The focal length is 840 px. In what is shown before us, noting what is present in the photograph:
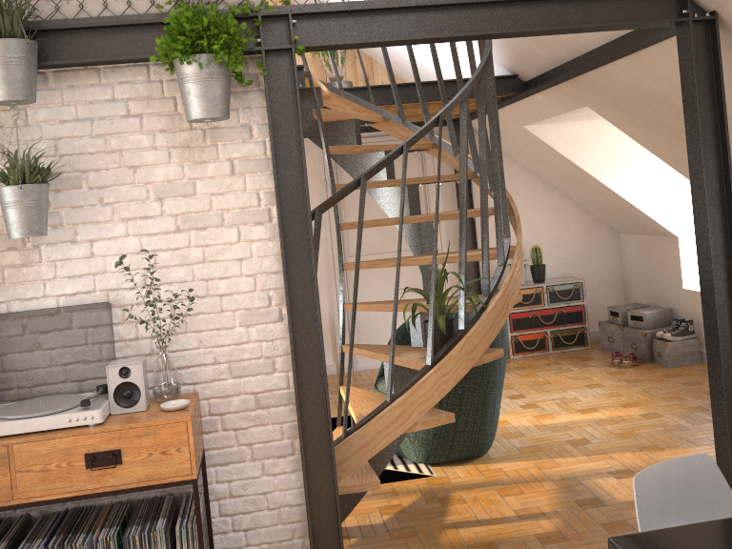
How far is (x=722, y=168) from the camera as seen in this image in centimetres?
380

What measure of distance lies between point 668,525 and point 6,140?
2.82 metres

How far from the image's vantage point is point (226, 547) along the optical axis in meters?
3.68

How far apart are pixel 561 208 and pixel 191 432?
245 inches

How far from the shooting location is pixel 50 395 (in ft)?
11.5

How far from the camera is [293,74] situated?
3.52 meters

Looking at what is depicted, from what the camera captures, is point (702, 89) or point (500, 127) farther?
point (500, 127)

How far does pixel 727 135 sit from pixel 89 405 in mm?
2920

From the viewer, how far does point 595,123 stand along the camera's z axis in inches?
289

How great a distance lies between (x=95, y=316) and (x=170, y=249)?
1.33 ft

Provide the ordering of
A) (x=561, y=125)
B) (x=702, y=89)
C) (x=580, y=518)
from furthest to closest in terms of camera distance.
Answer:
(x=561, y=125)
(x=580, y=518)
(x=702, y=89)

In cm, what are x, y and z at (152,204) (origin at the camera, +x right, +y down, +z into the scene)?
(-89, -29, 353)

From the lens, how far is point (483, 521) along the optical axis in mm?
4403

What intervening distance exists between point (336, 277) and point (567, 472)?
387cm

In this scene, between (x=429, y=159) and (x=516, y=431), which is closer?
(x=516, y=431)

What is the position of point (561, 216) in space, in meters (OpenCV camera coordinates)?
(2.03, -0.60, 8.68)

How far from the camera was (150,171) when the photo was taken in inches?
139

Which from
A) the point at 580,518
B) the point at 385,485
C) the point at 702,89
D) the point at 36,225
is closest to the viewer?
the point at 36,225

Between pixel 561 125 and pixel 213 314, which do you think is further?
pixel 561 125

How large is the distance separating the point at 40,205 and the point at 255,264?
88 centimetres

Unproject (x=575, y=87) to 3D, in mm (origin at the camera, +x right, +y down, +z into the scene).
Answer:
(1420, -1269, 5620)

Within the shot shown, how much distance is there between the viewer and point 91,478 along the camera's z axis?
314 centimetres

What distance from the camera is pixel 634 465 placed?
498cm
